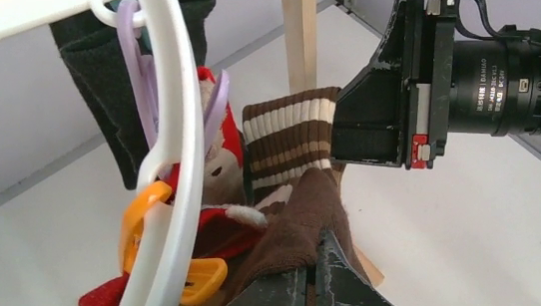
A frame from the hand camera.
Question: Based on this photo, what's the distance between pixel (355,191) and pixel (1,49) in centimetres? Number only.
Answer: 46.3

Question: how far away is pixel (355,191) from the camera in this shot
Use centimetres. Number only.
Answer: 58.5

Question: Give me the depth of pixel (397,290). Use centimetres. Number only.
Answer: 50.0

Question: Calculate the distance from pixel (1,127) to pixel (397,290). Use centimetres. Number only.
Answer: 54.5

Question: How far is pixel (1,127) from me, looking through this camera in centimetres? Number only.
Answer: 59.2

